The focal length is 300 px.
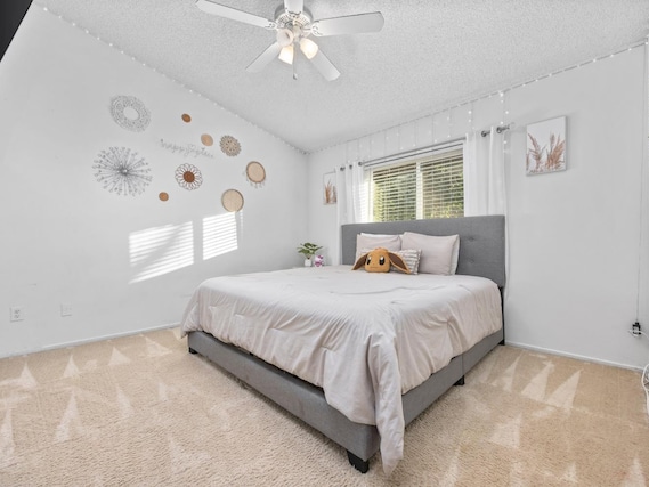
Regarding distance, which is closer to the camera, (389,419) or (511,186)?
(389,419)

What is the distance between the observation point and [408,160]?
354cm

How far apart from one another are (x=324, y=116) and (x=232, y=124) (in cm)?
124

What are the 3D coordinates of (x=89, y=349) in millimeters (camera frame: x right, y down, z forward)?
(-2108, 957, 2821)

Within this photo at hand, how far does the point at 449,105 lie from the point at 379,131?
3.12 ft

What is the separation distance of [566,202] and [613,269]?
0.60m

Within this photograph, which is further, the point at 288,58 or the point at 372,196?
the point at 372,196

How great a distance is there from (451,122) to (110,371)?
374 centimetres

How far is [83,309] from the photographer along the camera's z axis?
3.01 m

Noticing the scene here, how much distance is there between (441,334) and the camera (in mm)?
1655

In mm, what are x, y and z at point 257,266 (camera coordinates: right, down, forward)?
(-917, 317, 4219)

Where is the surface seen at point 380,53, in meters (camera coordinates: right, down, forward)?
(0.49, -1.64, 2.58)

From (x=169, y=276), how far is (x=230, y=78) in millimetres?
2308

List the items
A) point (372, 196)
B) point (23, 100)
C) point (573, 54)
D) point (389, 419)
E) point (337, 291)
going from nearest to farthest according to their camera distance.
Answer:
point (389, 419) < point (337, 291) < point (573, 54) < point (23, 100) < point (372, 196)

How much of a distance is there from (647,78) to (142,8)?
4.02 meters

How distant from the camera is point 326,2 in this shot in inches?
89.0

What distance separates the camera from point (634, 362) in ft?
6.85

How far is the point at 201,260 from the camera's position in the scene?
3.73 m

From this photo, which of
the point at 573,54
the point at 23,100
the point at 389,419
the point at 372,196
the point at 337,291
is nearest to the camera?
the point at 389,419

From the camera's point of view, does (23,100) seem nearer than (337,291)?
No

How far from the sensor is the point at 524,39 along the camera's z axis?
7.16 feet

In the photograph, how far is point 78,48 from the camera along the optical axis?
3006mm

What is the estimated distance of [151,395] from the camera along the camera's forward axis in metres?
1.96
